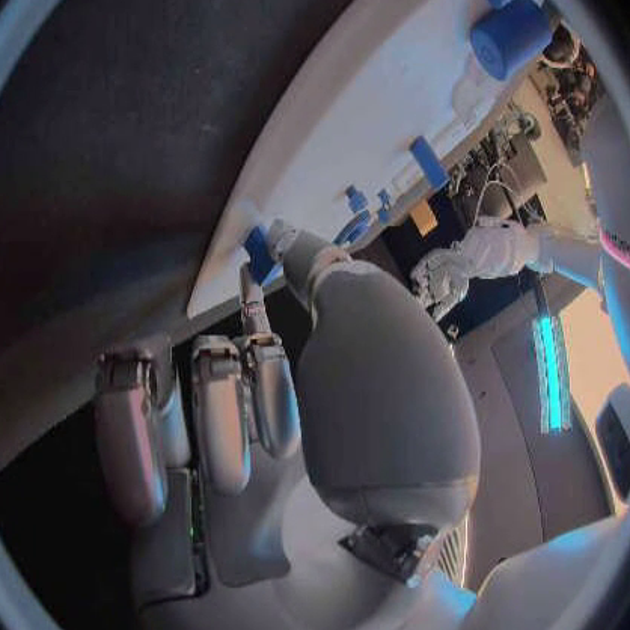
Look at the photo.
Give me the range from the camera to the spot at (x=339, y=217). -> The z-distance from the camera to the spot at (x=339, y=217) is 21.8 centimeters.
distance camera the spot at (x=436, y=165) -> The distance between the lens and the spot at (x=436, y=165) is 13.1 centimeters.
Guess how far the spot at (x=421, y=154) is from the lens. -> The depth of the spot at (x=421, y=154) is 13.5 centimeters.
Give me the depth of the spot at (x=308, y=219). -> The spot at (x=308, y=219) lies at roughly 15.5 centimeters from the camera.
